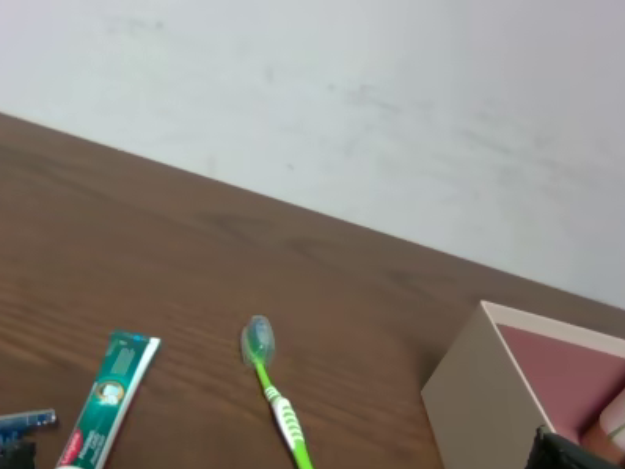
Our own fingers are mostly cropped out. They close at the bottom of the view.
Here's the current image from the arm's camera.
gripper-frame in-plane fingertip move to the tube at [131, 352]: 9 cm left, 11 cm down
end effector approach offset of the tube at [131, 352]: 20 cm
